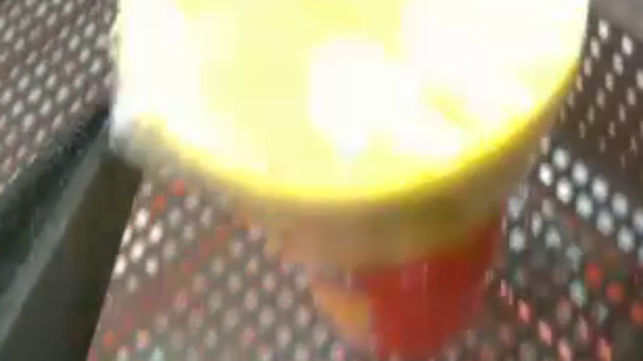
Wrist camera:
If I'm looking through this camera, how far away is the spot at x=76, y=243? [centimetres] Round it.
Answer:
The distance from the camera to the spot at x=76, y=243 is 10 centimetres.
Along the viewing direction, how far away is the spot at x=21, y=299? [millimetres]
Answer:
Along the camera's viewing axis, the spot at x=21, y=299 is 83 millimetres out.
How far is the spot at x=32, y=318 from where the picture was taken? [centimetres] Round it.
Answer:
From the viewpoint of this photo, the spot at x=32, y=318 is 9 centimetres away.
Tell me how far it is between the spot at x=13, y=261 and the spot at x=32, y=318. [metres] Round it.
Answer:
In the real scene, the spot at x=13, y=261 and the spot at x=32, y=318 are separated by 0.01 metres, point to point.
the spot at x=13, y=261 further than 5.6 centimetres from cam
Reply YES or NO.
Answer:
YES
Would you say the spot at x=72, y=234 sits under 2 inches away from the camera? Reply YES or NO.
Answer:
NO
